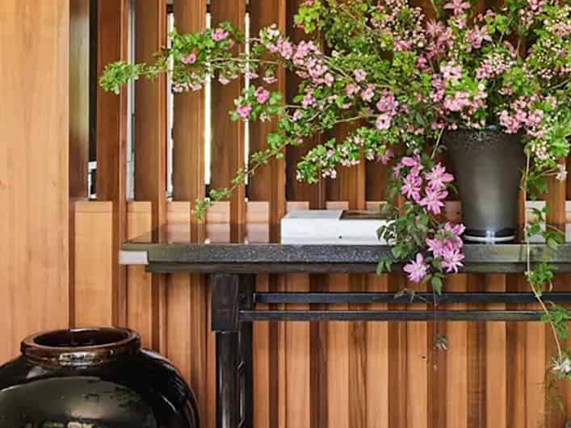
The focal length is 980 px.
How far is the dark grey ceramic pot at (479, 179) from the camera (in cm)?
269.9
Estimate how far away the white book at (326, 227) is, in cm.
271.9
